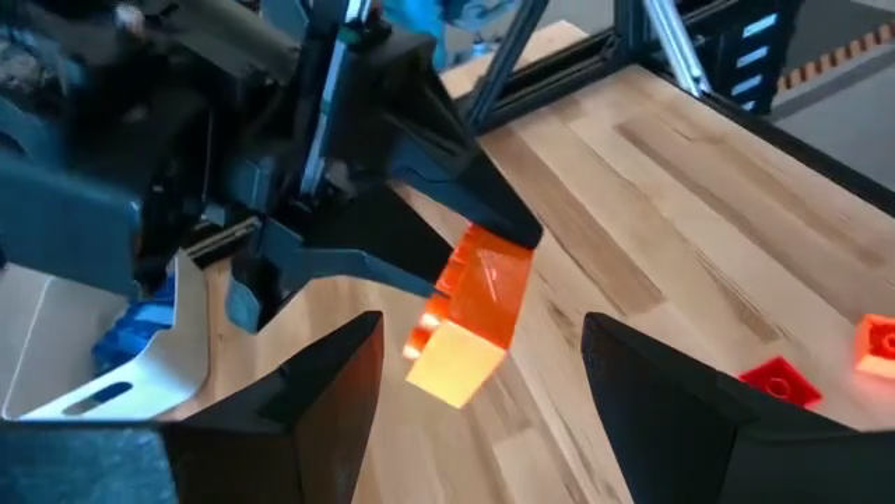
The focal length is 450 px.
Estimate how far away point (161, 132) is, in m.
0.113
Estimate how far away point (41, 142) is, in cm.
9.9
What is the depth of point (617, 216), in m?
0.422
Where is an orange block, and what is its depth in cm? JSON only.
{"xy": [462, 336], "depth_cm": 11.6}
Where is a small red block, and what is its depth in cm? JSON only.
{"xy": [775, 377], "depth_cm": 27.9}
